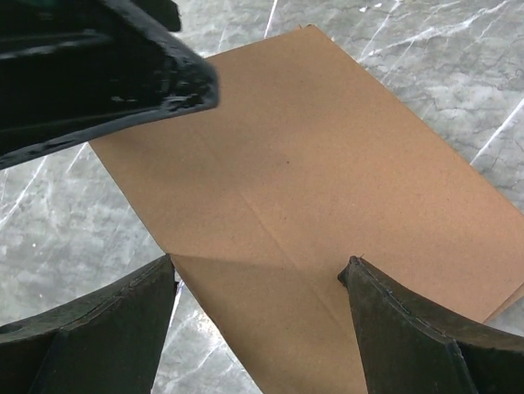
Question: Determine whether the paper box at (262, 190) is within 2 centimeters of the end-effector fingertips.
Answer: nope

